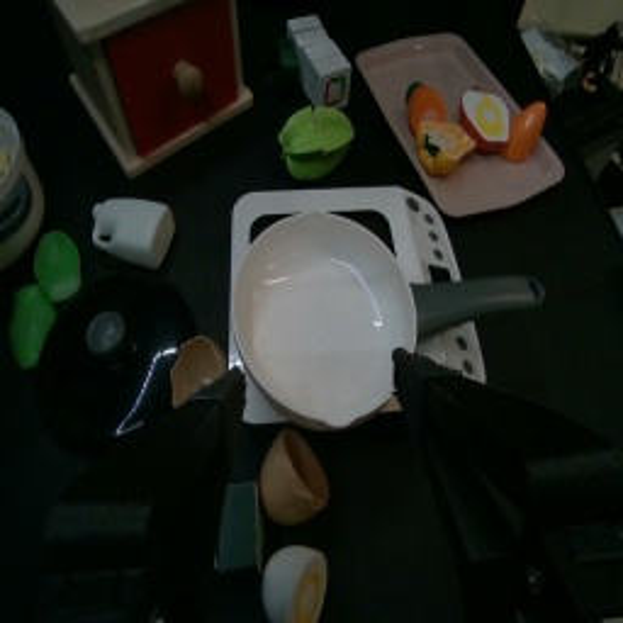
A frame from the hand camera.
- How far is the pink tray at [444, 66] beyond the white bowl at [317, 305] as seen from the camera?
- by 22.0 centimeters
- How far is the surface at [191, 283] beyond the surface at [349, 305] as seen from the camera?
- by 5.9 centimeters
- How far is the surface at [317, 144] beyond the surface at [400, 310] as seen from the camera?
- by 11.4 centimeters
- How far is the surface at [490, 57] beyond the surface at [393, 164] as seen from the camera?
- by 9.7 centimeters
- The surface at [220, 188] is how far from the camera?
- 41.5 centimeters.
